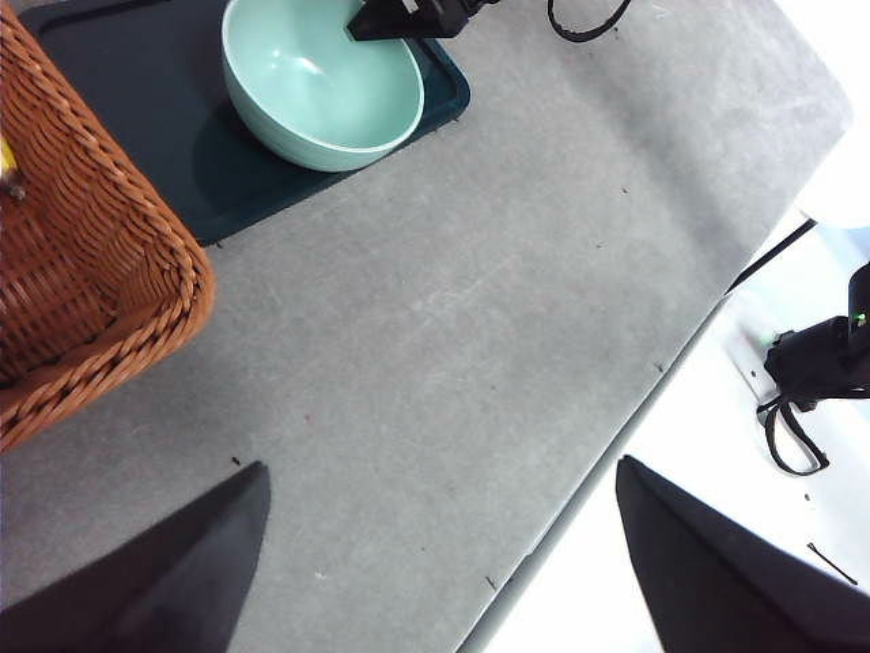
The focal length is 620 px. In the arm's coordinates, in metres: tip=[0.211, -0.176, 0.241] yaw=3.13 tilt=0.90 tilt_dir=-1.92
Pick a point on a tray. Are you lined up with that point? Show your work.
Tray: at (137, 110)
Going straight down, the gripper lands at: (271, 579)
Gap right in the image ≈ -0.109 m
Gap up in the image ≈ 0.243 m
Image right, in the arm's axes = (cos(yaw), sin(yaw)) = (cos(3.13), sin(3.13)) = (-1.000, 0.012)
Image up, in the arm's axes = (-sin(yaw), cos(yaw)) = (-0.012, -1.000)
Move = gap right · image right + gap up · image up = -0.109 · (-1.000, 0.012) + 0.243 · (-0.012, -1.000) = (0.106, -0.244) m
Goal = tip + move = (0.211, -0.176) + (0.106, -0.244) = (0.317, -0.420) m
Distance to move = √(0.106² + (-0.244)²) = 0.266 m
Lined up (within 0.02 m)? 0.266 ≥ 0.02, so no
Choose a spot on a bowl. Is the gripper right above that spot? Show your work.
Bowl: at (324, 85)
Going straight down, the gripper lands at: (271, 579)
Gap right in the image ≈ -0.007 m (measured in the arm's xy plane; from this camera angle, the point appears right of the landing spot)
Gap up in the image ≈ 0.311 m
Image right, in the arm's axes = (cos(yaw), sin(yaw)) = (cos(3.13), sin(3.13)) = (-1.000, 0.012)
Image up, in the arm's axes = (-sin(yaw), cos(yaw)) = (-0.012, -1.000)
Move = gap right · image right + gap up · image up = -0.007 · (-1.000, 0.012) + 0.311 · (-0.012, -1.000) = (0.003, -0.311) m
Goal = tip + move = (0.211, -0.176) + (0.003, -0.311) = (0.214, -0.487) m
Distance to move = √(0.003² + (-0.311)²) = 0.311 m
Lined up (within 0.02 m)? 0.311 ≥ 0.02, so no
